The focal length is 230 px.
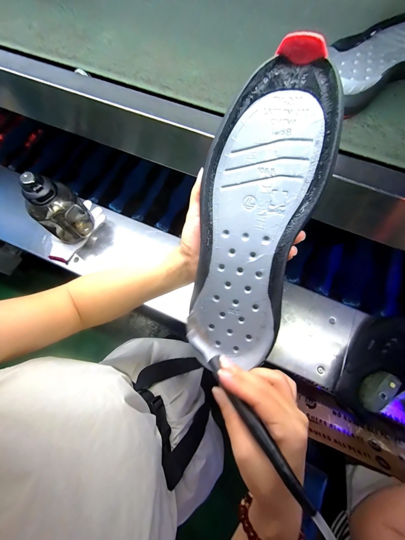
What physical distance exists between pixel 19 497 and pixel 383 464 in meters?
0.817

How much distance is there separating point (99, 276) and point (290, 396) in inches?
10.00

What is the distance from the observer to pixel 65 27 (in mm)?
362

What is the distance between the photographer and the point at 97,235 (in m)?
0.684

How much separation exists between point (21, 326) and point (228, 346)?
8.41 inches

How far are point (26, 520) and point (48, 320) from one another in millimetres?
164

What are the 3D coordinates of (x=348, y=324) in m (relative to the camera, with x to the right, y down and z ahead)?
(0.396, 0.147, 0.623)

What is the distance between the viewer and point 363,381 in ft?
1.701

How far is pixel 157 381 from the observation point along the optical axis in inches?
15.23

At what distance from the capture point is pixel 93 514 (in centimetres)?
14.7

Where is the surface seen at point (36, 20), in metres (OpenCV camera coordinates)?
(-0.266, -0.399, 0.368)

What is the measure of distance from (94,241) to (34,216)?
0.513 feet

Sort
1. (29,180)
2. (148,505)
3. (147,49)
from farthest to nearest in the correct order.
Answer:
(29,180), (147,49), (148,505)

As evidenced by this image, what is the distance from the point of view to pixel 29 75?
32.7 cm

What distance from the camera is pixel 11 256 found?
0.984 m

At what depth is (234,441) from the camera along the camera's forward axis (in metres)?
0.194

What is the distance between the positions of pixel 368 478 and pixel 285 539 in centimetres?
62.2

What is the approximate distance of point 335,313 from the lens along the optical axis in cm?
63.0

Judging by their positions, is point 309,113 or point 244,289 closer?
point 309,113

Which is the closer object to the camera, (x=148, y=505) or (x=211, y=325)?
(x=148, y=505)

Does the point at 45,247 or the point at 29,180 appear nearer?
the point at 29,180

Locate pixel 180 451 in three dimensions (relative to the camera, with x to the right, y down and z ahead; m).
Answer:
(-0.032, 0.268, 0.338)

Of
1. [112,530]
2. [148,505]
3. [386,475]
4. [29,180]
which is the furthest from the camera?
[386,475]
